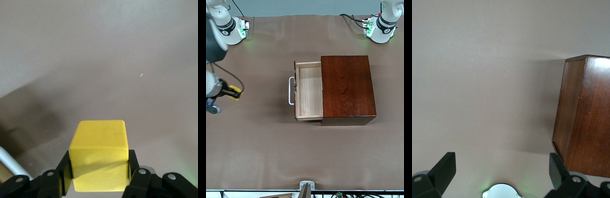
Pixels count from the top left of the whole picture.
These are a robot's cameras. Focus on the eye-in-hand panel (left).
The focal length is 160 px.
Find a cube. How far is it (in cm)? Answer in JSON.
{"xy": [99, 148], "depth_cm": 12.7}
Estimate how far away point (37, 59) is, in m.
0.386
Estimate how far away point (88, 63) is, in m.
0.398
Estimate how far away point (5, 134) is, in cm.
45.2
